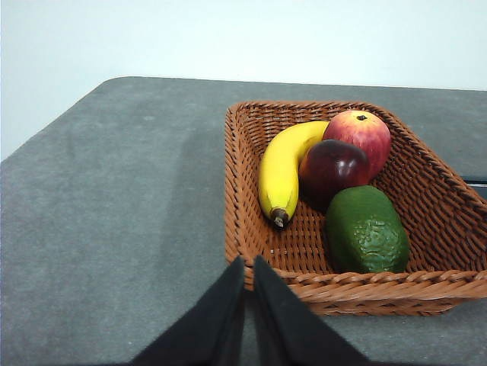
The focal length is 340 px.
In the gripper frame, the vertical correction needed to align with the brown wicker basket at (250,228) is 0.045 meters down.
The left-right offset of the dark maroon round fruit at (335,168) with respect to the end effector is 0.073 meters right.
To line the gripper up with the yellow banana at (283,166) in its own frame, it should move 0.031 meters right and 0.026 meters down.
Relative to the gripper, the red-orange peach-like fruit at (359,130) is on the right.
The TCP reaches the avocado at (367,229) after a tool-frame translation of 0.079 meters right, 0.041 meters down and 0.104 meters forward.
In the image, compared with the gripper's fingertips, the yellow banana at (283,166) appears higher.
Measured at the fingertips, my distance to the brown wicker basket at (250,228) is 0.122 meters.
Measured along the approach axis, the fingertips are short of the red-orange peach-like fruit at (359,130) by 0.228 meters.
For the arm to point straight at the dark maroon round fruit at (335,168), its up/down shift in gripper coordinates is 0.021 meters down.
